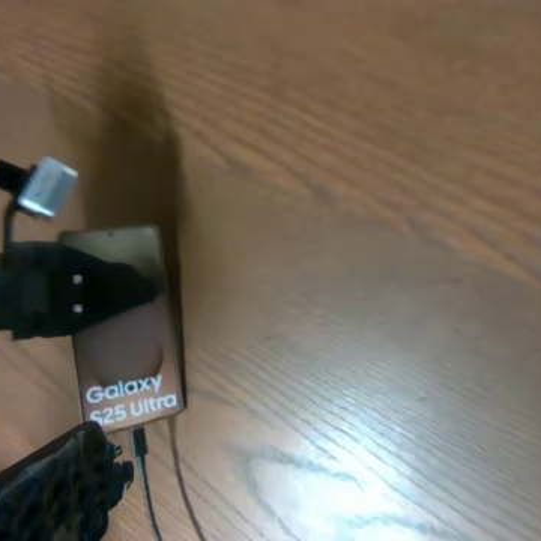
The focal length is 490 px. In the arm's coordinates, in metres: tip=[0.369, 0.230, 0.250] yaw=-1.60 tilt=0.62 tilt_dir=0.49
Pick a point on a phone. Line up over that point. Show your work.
Phone: pixel (126, 347)
Going straight down, the gripper lands at: (467, 354)
Offset right in the image: about -0.261 m
Offset up in the image: about 0.000 m
Image right, in the arm's axes = (cos(yaw), sin(yaw)) = (cos(-1.60), sin(-1.60)) = (-0.029, -1.000)
Image up, in the arm's axes = (-sin(yaw), cos(yaw)) = (1.000, -0.029)
Move = offset right * image right + offset up * image up = -0.261 * (-0.029, -1.000) + 0.000 * (1.000, -0.029) = (0.008, 0.261) m
Goal = tip + move = (0.369, 0.230) + (0.008, 0.261) = (0.377, 0.491) m
Distance to move = sqrt(0.008^2 + 0.261^2) = 0.261 m
Lined up already (within 0.02 m)? 0.261 >= 0.02, so no
